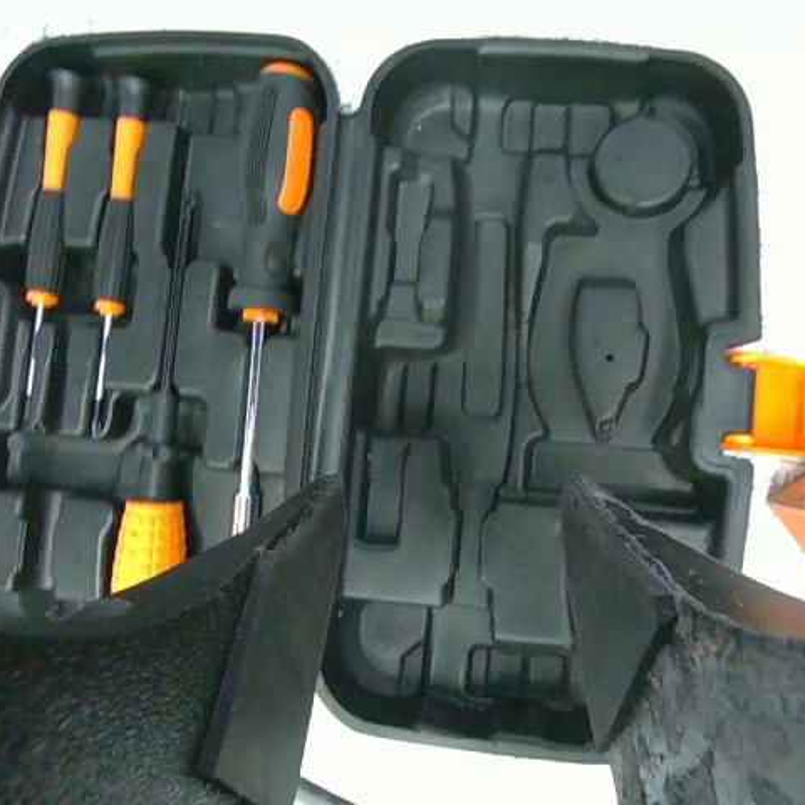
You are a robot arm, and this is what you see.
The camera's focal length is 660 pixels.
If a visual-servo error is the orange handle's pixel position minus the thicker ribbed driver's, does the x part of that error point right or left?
Left.
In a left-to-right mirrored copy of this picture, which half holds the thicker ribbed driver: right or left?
Right.
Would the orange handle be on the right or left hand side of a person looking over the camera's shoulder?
Left.
